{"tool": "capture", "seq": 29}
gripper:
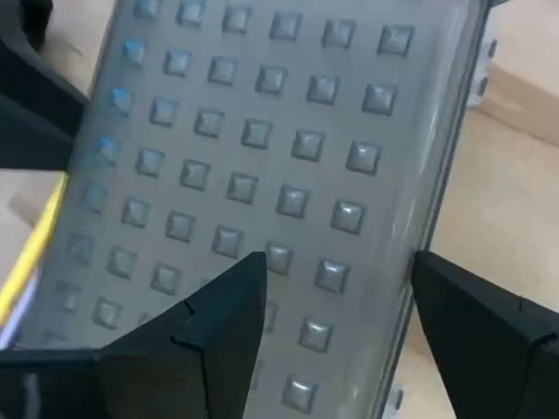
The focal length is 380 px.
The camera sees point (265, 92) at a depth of 12 cm.
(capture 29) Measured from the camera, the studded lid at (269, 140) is 12 cm away.
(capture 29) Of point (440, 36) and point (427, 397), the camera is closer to point (440, 36).
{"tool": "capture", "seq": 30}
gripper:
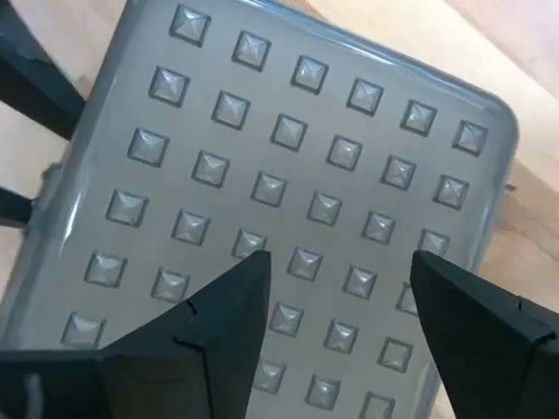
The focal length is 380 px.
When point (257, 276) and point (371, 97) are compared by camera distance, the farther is point (371, 97).
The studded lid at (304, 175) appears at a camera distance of 12 cm.
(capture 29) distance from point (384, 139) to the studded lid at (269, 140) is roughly 4 cm
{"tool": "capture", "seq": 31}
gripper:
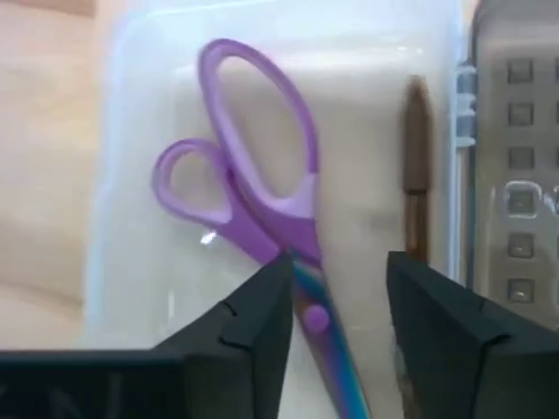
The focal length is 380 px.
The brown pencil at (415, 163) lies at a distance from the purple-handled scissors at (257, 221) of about 7 cm.
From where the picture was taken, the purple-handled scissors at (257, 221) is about 17 cm away.
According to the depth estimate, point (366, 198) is 16 cm from the camera.
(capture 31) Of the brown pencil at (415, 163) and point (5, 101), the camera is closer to the brown pencil at (415, 163).
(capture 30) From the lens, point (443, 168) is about 12 cm away.
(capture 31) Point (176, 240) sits 19 cm from the camera.
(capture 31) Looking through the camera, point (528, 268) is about 14 cm away.
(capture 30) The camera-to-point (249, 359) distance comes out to 8 cm.
